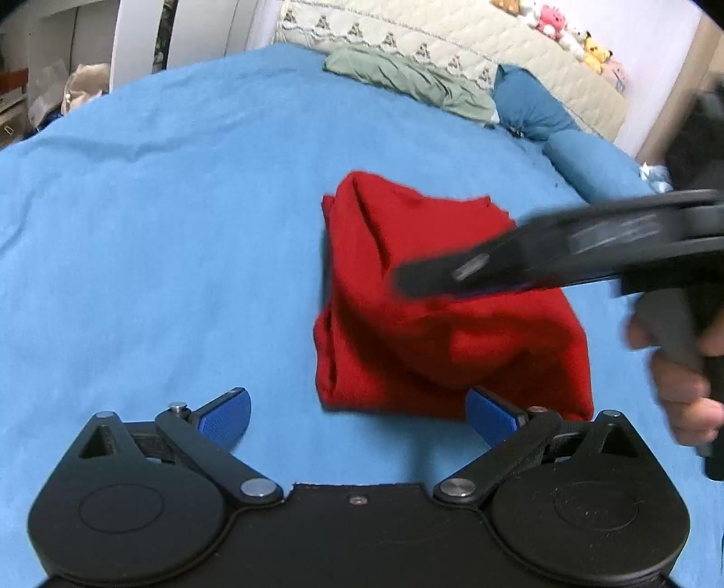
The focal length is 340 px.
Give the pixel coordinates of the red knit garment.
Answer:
(434,334)

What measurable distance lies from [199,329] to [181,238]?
3.20 inches

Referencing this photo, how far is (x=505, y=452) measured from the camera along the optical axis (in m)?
0.073

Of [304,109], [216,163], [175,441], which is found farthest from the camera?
[304,109]

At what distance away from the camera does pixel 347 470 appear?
146 mm

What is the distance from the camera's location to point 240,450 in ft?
0.444

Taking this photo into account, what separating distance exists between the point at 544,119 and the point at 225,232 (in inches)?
58.04

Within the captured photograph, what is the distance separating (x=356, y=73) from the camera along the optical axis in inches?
35.11

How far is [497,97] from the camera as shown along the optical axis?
1153 millimetres

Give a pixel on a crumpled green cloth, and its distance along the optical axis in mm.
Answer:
(407, 83), 921 mm

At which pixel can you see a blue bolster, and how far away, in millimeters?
[583, 163], 810 millimeters

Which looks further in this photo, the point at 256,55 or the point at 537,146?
the point at 537,146

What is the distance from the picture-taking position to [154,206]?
219 mm

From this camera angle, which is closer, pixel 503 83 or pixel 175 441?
pixel 175 441

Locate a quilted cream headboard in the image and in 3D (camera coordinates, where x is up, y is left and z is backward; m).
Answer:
(452, 40), at (1.186, -0.396, -1.062)

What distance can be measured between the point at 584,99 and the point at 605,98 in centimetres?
15.4

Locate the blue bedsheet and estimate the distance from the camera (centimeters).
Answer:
[172,235], 20.7 centimeters

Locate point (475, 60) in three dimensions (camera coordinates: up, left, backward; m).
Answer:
(1.121, -0.508, -1.112)

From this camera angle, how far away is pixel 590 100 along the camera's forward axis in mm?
1148

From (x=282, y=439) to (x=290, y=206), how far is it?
200mm

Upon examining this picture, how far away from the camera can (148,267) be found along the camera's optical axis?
0.596ft

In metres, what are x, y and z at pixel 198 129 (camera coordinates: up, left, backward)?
(0.222, 0.195, -0.328)
